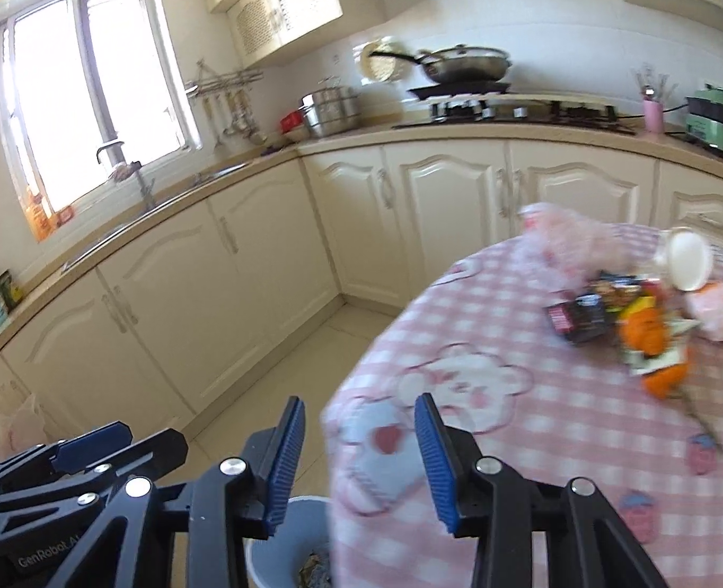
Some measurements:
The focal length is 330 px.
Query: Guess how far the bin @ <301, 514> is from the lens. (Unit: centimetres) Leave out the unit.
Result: 58
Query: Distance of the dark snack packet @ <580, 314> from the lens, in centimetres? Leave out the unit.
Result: 21
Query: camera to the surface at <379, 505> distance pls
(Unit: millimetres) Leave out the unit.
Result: 141
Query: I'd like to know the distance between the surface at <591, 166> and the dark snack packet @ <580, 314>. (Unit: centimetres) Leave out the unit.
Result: 66
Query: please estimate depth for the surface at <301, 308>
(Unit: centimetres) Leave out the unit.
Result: 141
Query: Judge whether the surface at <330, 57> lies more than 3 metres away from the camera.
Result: no
